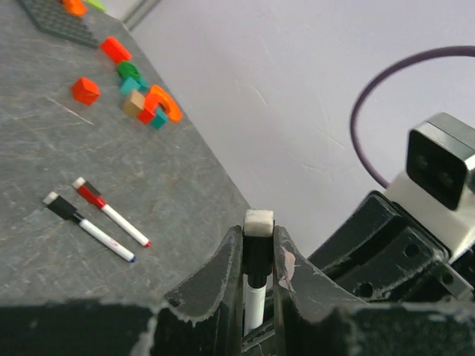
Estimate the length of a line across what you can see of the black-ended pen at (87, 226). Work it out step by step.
Physical size ≈ 11.1 cm
Endpoints: (47, 196), (134, 261)
Size in pixels = √((134 - 47)² + (261 - 196)²) = 109 px
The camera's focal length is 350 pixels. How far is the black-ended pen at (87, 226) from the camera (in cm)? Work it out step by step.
Depth = focal length · physical size / size in pixels = 350 · 11.1 / 109 = 35.6 cm
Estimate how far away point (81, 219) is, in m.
0.360
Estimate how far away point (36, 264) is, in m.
0.300
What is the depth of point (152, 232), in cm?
45.6
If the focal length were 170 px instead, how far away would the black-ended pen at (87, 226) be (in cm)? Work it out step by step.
Depth = focal length · physical size / size in pixels = 170 · 11.1 / 109 = 17.3 cm
